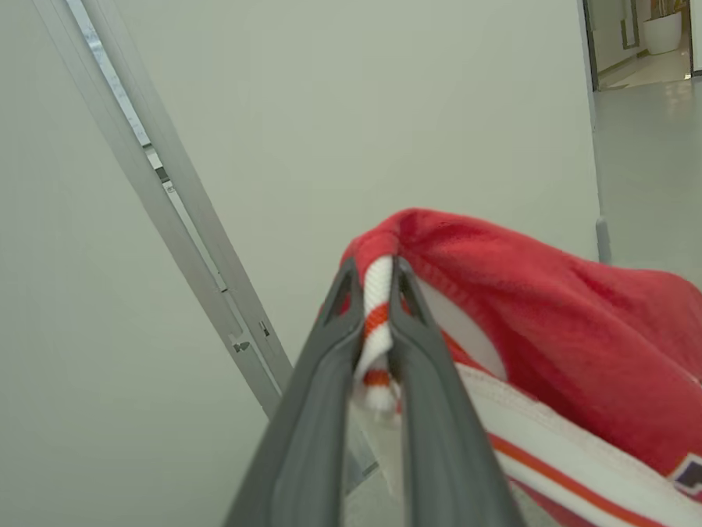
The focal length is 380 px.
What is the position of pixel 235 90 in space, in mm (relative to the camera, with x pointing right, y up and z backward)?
(-165, 248, -535)

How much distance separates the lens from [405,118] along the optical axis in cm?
66.8

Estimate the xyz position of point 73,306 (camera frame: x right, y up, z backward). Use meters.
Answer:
(-0.360, -0.055, -0.494)

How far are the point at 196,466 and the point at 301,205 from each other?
448 mm

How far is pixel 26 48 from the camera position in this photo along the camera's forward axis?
417 mm

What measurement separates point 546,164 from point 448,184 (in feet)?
0.985

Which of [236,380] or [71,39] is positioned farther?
[236,380]

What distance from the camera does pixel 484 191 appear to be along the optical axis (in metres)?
0.784

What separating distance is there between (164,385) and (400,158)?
53.0 centimetres

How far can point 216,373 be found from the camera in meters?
0.599

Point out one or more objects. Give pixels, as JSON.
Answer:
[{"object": "garment", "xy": [564, 316]}]

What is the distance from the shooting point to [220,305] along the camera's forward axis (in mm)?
584

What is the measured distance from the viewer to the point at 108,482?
55.5 cm

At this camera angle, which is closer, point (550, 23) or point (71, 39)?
point (71, 39)

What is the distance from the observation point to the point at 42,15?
1.369ft

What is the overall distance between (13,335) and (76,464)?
0.673 ft

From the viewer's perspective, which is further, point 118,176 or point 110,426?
point 110,426

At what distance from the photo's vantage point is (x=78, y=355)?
0.508m
